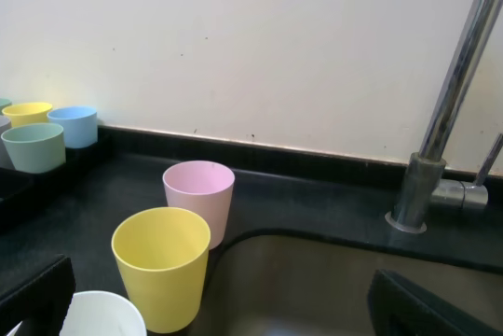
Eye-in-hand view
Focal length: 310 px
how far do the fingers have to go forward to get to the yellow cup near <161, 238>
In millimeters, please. 141 millimeters
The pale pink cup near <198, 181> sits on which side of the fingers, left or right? left
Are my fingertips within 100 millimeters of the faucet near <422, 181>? no
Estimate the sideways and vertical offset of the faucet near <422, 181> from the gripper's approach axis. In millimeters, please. right 227 millimeters; down 99 millimeters
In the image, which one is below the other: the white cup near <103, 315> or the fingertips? the white cup near <103, 315>
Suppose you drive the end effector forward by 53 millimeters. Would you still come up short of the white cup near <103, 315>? yes
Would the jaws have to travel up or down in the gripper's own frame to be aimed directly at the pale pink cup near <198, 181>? down
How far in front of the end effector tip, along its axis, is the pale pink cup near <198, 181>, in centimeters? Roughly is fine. 24 centimeters
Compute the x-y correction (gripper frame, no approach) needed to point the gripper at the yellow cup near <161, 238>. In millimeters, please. left 56 millimeters; down 105 millimeters
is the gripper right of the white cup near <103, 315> yes
